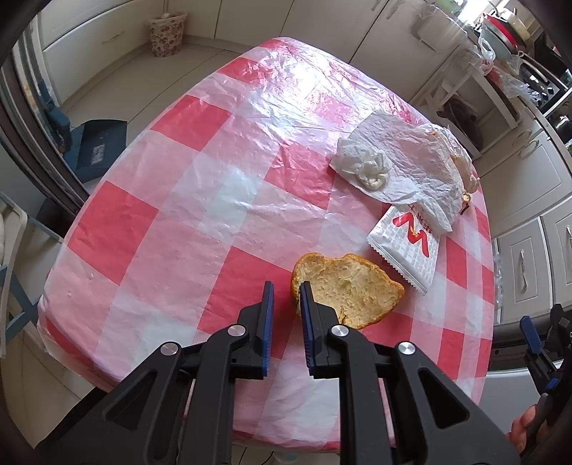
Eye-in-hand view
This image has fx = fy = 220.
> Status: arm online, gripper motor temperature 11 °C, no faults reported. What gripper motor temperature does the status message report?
The reported gripper motor temperature is 11 °C.
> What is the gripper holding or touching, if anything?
Its fingertips are at the edge of a flat, tan, oval-shaped piece that looks like bread or a pastry.
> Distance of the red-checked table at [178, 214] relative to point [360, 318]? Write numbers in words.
thirteen centimetres
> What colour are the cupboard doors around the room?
The cupboard doors are white.
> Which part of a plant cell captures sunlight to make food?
The chloroplast
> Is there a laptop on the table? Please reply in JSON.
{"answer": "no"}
